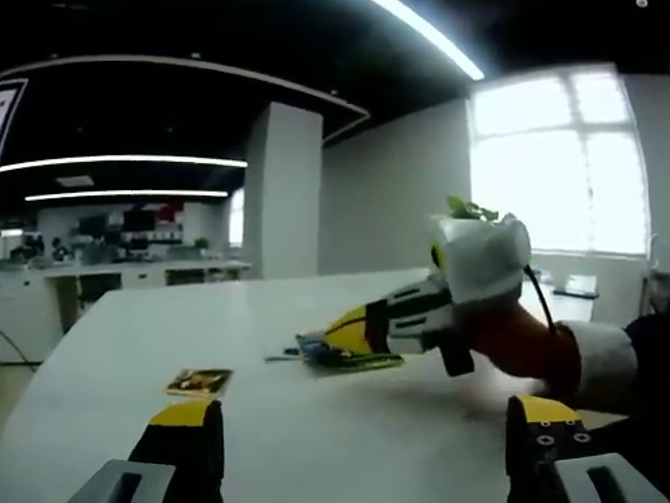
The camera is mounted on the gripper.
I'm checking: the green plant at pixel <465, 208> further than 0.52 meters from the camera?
yep
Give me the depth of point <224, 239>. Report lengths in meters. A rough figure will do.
5.0 meters
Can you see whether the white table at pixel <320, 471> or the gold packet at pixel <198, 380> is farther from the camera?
the gold packet
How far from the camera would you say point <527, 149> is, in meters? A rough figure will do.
2.1 meters
